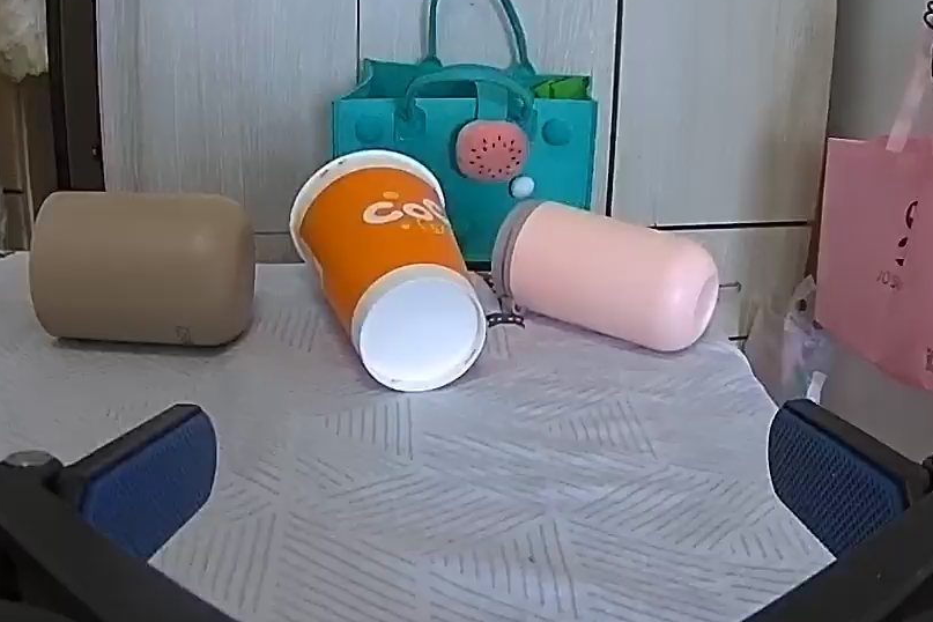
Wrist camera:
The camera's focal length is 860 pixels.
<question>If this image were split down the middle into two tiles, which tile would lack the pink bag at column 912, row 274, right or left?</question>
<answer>left</answer>
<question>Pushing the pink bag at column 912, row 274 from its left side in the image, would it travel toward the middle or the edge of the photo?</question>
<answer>the edge</answer>
